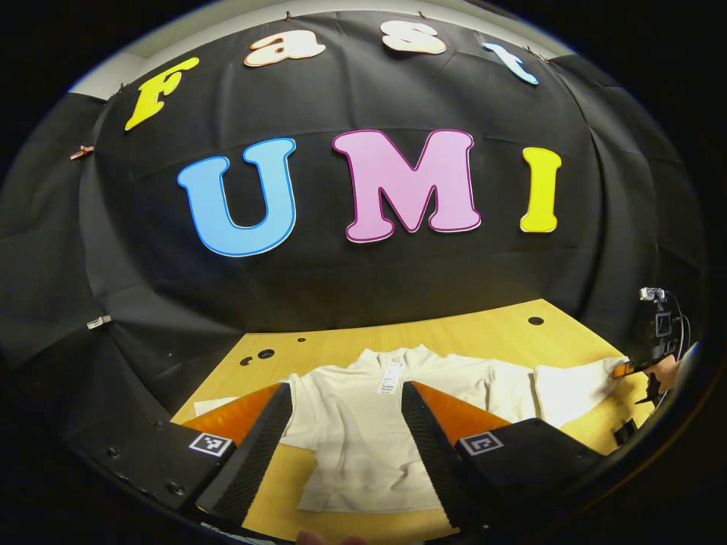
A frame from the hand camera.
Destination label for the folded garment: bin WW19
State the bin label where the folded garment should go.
Bin WW19

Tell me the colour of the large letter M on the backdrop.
The letter M is pink with a darker purplish edge.

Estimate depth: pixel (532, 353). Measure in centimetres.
about 47.4 cm

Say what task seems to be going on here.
Folding or spreading a garment

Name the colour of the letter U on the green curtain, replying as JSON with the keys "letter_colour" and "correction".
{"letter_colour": "blue", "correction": "The curtain behind the letter is black, not green."}

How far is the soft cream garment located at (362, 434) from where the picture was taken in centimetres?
about 31.1 cm

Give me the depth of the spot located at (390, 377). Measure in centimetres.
about 50.1 cm

